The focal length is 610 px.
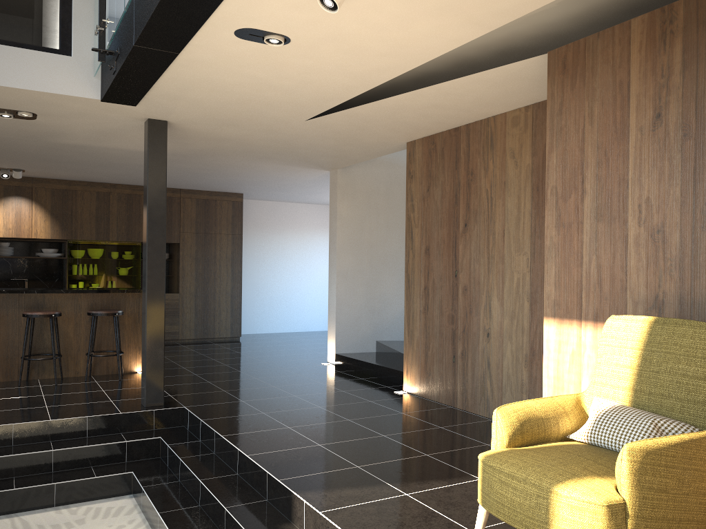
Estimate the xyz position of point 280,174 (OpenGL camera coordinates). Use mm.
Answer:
(-1055, 1440, -8949)

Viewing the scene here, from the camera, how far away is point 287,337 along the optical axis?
11.8 m

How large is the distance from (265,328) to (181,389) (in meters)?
5.87

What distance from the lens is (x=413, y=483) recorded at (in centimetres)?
375

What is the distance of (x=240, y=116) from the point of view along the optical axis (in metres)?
5.58

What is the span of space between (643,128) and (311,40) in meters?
1.96

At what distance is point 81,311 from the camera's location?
7.25m

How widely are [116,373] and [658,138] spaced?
21.3 feet

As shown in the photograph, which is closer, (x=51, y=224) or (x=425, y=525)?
(x=425, y=525)

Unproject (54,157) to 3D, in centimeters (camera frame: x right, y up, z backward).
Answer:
(-381, 147, -778)

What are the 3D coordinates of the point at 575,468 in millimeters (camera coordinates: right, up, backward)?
(896, -787, -2464)

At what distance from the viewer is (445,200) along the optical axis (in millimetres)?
6015

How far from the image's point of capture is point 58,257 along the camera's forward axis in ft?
33.5

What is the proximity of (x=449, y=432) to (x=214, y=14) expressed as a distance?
3511 millimetres

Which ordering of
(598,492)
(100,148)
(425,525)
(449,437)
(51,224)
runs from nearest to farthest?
(598,492) → (425,525) → (449,437) → (100,148) → (51,224)

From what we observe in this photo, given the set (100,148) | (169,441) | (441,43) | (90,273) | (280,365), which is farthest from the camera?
(90,273)

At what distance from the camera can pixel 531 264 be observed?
198 inches

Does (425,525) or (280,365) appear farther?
(280,365)

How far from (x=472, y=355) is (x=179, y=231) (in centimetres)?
668

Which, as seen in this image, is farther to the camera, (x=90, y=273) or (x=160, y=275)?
(x=90, y=273)

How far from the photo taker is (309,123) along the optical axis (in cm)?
581

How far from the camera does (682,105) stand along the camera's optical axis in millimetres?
3066

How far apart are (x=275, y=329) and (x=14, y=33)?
745 inches
